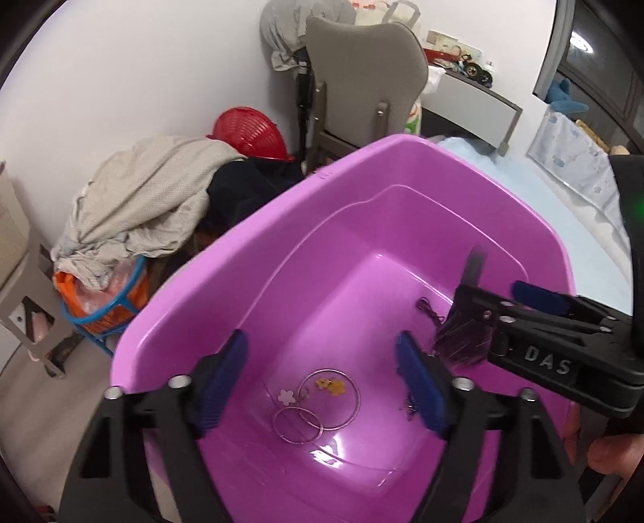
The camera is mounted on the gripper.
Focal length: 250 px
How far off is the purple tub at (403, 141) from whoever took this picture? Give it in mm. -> About 235 millimeters
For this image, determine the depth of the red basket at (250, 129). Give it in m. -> About 0.768 meters
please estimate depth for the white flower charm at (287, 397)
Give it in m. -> About 0.240 meters
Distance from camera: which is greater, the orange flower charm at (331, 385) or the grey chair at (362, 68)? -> The grey chair
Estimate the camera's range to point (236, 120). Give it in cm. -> About 76.4 centimeters
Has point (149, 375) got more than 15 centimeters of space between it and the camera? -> No
